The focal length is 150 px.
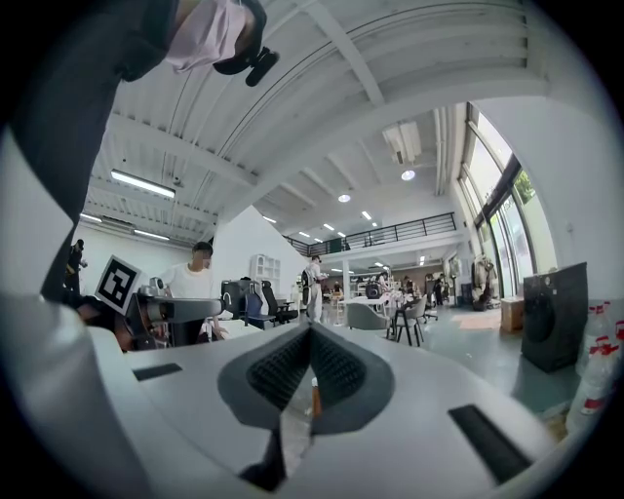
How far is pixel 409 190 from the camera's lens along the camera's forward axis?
5.926m

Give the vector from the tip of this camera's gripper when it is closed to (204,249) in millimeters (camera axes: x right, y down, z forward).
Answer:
(-1067, -32, 1150)

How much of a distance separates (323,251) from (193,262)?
689.9 centimetres

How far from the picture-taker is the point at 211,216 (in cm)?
309.0

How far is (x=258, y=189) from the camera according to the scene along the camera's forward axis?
202.9 cm

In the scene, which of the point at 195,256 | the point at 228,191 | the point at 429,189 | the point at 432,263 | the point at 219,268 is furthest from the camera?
the point at 432,263

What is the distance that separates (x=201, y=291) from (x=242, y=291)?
1.438 meters

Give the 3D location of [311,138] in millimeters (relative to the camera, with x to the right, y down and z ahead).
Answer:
(-20, -1194, 1395)

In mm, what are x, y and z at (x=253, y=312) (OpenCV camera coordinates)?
(-1090, 1187, 2470)

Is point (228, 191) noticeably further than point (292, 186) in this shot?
No

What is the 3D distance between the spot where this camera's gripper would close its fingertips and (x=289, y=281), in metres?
5.173

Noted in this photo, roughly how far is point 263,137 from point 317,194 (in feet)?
20.491

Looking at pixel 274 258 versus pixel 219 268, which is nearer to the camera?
pixel 219 268

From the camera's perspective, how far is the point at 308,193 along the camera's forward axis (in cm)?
734.6

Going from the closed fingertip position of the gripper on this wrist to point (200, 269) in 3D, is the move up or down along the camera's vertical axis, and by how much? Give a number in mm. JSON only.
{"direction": "down", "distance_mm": 162}

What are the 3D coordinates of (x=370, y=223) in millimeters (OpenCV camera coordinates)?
(3391, -1427, 8266)

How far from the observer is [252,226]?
163.17 inches

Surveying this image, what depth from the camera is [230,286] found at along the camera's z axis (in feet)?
8.621

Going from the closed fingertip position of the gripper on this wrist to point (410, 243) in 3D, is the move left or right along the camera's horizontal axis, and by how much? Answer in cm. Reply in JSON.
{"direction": "right", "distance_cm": 407.5}

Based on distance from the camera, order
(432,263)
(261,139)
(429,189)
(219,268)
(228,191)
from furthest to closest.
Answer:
(432,263) → (429,189) → (219,268) → (228,191) → (261,139)

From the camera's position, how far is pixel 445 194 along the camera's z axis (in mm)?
4976

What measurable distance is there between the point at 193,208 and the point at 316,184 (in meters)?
5.320

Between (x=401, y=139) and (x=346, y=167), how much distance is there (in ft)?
8.474

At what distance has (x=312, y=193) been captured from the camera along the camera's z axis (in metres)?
7.362

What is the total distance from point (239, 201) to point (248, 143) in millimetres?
1031

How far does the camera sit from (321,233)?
8.474 meters
